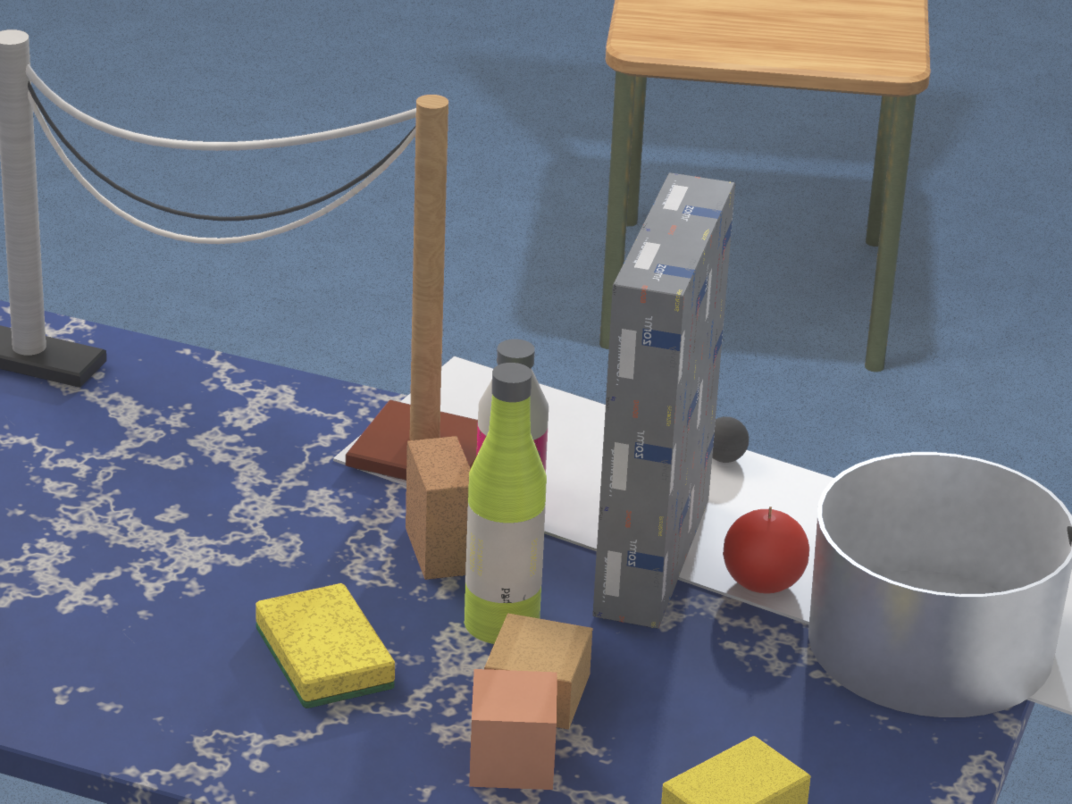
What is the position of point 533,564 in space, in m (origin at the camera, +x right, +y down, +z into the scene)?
(-0.002, 0.126, 2.248)

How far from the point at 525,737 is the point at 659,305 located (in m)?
0.334

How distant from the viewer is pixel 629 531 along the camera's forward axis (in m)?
2.257

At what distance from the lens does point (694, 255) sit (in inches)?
86.31

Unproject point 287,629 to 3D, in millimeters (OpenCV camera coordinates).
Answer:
(-192, 176, 2238)

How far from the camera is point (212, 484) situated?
2.454 m

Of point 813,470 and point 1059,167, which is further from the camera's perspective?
point 1059,167

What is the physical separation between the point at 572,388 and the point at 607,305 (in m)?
0.142

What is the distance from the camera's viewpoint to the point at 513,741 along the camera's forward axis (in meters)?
2.102

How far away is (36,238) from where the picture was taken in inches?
99.87

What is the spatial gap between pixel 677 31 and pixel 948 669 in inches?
76.07

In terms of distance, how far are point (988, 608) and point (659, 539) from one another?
26.3cm

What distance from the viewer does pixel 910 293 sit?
14.185ft

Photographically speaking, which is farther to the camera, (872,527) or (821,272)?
(821,272)

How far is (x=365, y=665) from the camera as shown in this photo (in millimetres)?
2202

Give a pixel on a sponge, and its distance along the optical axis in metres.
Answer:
(324, 645), 2.222 metres

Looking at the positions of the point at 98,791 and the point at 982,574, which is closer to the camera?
the point at 98,791

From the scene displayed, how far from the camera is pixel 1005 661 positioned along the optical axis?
7.203ft
